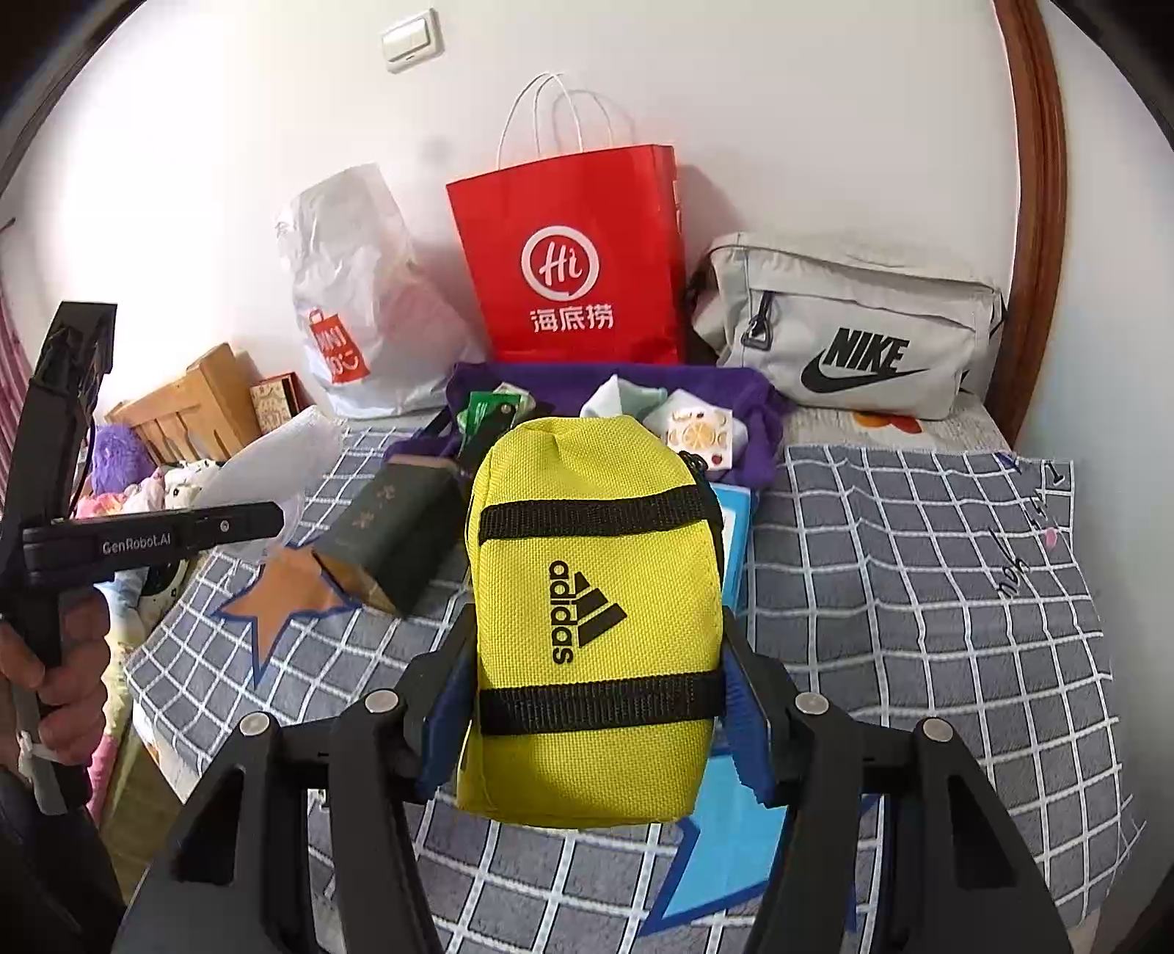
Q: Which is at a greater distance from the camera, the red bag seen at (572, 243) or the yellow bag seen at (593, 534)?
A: The red bag.
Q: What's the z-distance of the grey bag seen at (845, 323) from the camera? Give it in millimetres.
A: 373 millimetres.
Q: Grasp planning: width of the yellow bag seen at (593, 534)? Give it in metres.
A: 0.055 metres.
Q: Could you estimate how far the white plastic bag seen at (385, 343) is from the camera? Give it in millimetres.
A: 450 millimetres.
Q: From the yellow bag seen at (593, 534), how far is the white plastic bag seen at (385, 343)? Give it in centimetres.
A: 45.7 centimetres.
